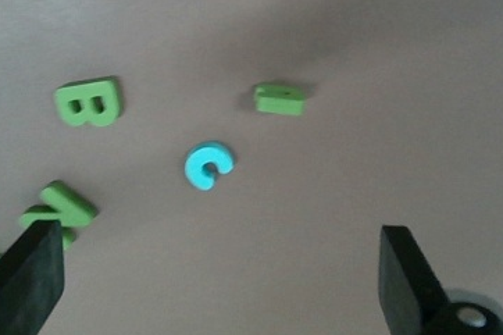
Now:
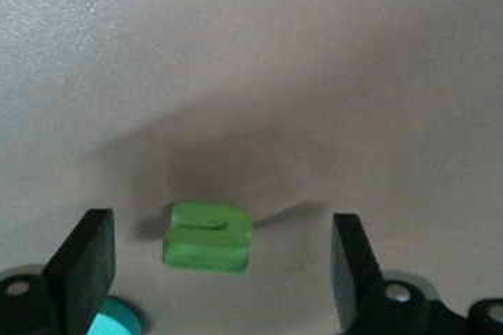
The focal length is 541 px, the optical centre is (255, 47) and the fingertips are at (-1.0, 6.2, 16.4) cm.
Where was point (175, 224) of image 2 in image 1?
[258, 92]
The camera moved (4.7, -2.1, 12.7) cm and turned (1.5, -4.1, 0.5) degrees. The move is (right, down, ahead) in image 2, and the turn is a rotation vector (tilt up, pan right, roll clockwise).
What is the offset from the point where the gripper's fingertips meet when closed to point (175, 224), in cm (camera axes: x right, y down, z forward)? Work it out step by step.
Match in image 1: (258, 92)
Lens distortion: small
Corrected for the turn = (258, 92) rotated by (-1.5, 4.1, -0.5) degrees = (297, 106)
Disparity in x = 297 − 175 = 122 px
Pixels from centre = 297 − 255 = 42 px
Depth = (focal length × move right − pixels from centre × move ahead) / disparity = (541 × 4.7 − 42 × 12.7) / 122 = (2542.7 − 533.4) / 122 = 2009.3 / 122 = 16.5 cm
Right of the camera = (x − centre x) × depth / focal length = (175 − 255) × 16.5 / 541 = -2.4 cm
Down from the camera = (y − centre y) × depth / focal length = (224 − 47) × 16.5 / 541 = 5.4 cm
From the fingertips = (right, down, depth) − fingertips = (-2.4, 5.4, 16.5) − (-1.0, 6.2, 16.4) = (-1.4, -0.8, 0.1) cm
Between the fingers? yes
